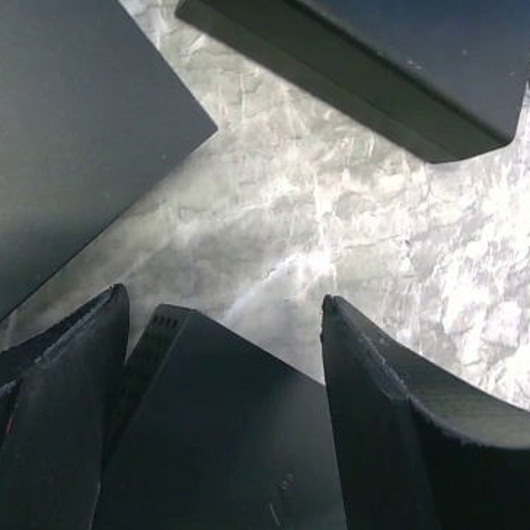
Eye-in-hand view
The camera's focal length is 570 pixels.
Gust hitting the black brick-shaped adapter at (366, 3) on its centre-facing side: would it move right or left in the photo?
right

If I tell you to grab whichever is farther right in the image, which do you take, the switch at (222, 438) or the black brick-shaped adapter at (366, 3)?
the black brick-shaped adapter

